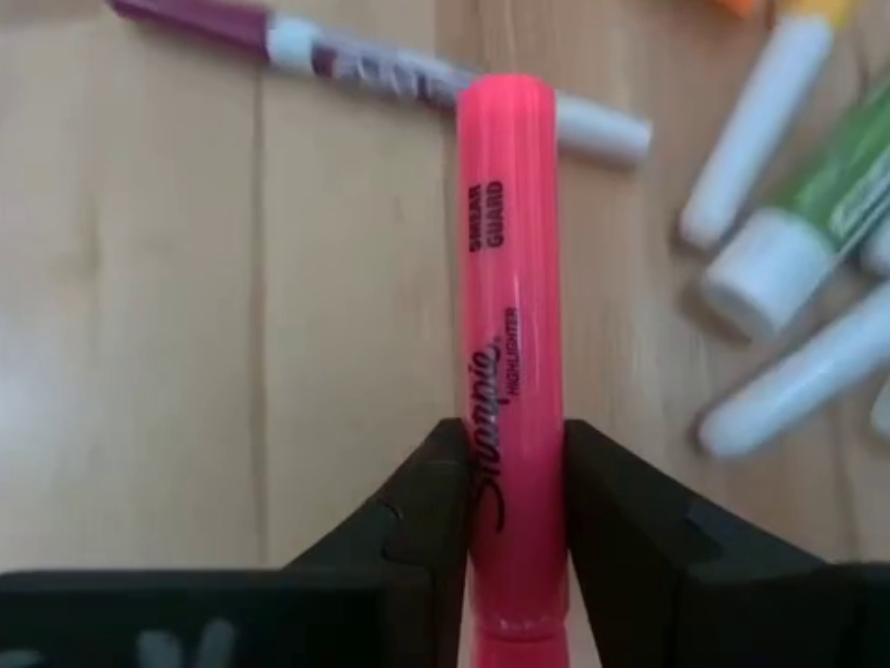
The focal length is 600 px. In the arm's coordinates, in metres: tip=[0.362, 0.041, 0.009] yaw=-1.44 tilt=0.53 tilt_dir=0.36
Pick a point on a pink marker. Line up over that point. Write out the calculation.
Pink marker: at (508, 318)
Where the gripper would land: (514, 438)
Gap right in the picture ~ -0.001 m
Gap up in the picture ~ 0.018 m
Picture right, in the arm's axes = (cos(yaw), sin(yaw)) = (cos(-1.44), sin(-1.44)) = (0.130, -0.991)
Picture up, in the arm's axes = (-sin(yaw), cos(yaw)) = (0.991, 0.130)
Move = gap right * picture right + gap up * picture up = -0.001 * (0.130, -0.991) + 0.018 * (0.991, 0.130) = (0.018, 0.003) m
Target = tip + move = (0.362, 0.041) + (0.018, 0.003) = (0.380, 0.044) m
Length of the move = sqrt(0.018**2 + 0.003**2) = 0.018 m
Already lined up (within 0.02 m)? 0.018 < 0.02, so yes
